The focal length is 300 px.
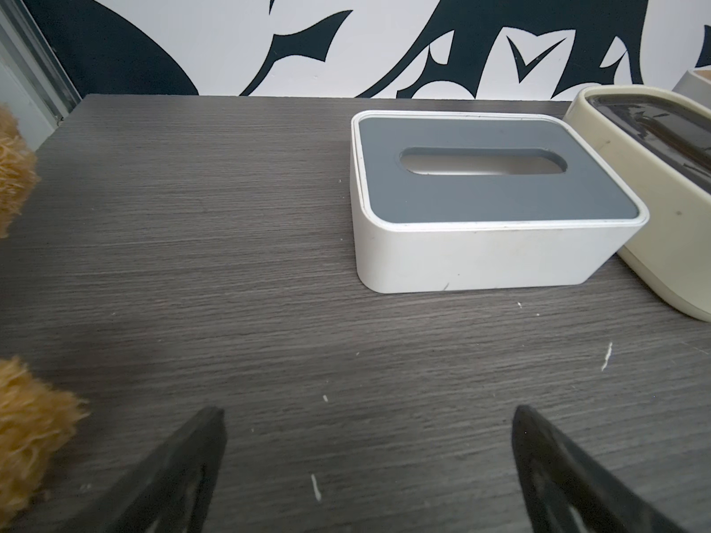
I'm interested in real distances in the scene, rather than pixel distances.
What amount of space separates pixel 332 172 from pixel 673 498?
0.289 metres

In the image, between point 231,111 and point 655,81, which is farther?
point 655,81

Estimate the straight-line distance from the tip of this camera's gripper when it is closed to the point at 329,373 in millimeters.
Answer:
72

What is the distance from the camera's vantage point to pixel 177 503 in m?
0.081

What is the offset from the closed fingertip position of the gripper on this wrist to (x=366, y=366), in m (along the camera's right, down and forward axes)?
(0.005, 0.005, 0.073)

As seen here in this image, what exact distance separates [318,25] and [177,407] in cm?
38.3

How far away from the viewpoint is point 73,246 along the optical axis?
207 millimetres

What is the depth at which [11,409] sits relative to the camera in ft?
0.339

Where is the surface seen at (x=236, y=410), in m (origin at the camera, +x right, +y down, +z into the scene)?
(-0.059, 0.067, 0.153)

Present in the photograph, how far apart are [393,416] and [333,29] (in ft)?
1.274

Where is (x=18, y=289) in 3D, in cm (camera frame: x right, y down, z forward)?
(-20.4, 1.3, 18.5)

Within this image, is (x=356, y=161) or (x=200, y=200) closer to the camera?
(x=356, y=161)

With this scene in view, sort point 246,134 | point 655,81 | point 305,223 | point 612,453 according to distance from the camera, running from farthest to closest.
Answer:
point 655,81 → point 246,134 → point 305,223 → point 612,453

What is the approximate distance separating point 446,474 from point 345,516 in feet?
0.162

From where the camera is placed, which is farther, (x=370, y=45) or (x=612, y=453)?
(x=370, y=45)

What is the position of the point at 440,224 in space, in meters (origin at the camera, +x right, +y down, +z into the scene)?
(0.044, -0.020, 0.153)

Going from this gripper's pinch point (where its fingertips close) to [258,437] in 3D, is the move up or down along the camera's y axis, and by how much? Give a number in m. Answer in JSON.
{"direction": "down", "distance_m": 0.029}

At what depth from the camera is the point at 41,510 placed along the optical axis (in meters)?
0.126

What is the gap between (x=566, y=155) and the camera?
0.202 m

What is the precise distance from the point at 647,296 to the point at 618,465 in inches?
4.86

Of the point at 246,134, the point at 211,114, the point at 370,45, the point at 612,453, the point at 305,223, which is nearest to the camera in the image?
the point at 612,453

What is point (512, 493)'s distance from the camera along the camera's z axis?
0.140 m

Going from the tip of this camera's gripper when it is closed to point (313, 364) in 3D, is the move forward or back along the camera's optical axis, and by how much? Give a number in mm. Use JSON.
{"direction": "forward", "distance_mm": 72}

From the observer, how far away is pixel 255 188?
25.8cm

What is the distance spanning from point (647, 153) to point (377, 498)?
0.852 ft

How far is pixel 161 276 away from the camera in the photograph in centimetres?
19.8

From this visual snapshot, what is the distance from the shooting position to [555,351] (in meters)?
0.182
